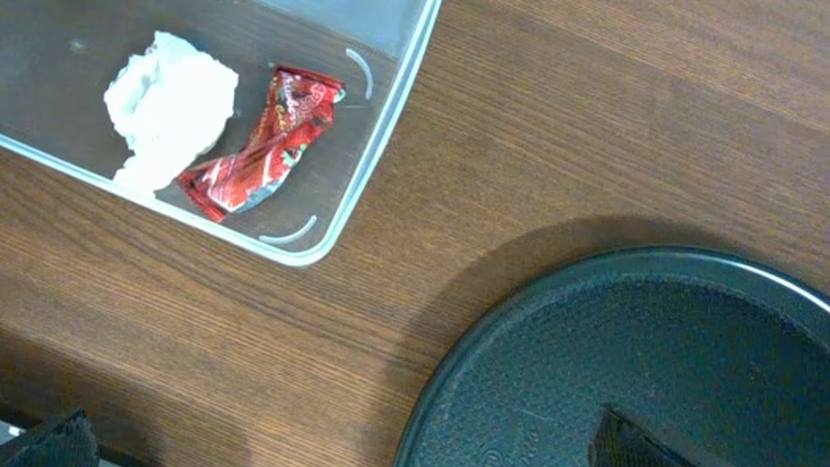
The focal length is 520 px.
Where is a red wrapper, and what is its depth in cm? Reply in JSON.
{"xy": [231, 181], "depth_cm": 29.8}
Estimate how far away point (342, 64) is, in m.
0.351
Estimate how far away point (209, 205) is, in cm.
29.9
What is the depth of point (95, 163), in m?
0.330
